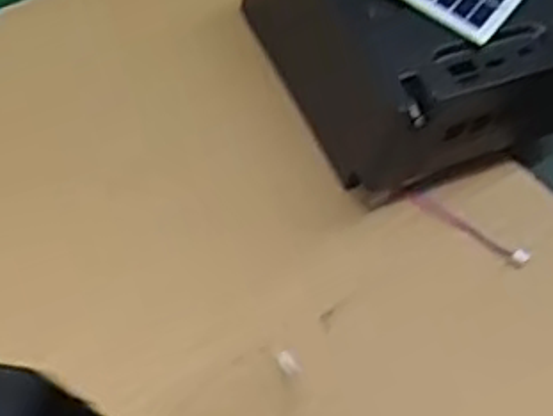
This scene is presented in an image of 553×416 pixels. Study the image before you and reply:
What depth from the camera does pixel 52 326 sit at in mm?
454

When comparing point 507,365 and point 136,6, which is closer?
point 507,365

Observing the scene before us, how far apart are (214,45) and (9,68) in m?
0.099

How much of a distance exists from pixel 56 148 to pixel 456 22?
0.639 feet

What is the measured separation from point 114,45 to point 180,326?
147 mm

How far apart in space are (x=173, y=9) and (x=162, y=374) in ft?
0.597

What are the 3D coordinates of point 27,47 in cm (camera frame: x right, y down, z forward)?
(-12.1, -7.8, 50.2)

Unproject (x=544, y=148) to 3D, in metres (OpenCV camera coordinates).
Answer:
(0.145, -0.032, 0.553)

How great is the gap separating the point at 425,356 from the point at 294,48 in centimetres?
16.3

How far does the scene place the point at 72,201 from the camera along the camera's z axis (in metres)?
0.481

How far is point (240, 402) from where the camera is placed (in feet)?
1.378

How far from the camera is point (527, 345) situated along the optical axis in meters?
0.452

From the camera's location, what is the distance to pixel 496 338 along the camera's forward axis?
0.455 meters

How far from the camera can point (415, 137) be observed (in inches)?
17.41

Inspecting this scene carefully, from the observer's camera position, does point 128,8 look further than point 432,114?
Yes

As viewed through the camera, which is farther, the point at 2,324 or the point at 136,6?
the point at 136,6

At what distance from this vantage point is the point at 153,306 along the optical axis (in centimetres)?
45.5

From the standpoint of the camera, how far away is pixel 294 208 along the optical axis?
476mm

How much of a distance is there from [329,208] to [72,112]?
132 millimetres

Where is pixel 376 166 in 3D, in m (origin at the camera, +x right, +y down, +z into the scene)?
(0.044, -0.018, 0.456)

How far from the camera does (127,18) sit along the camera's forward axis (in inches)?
19.84
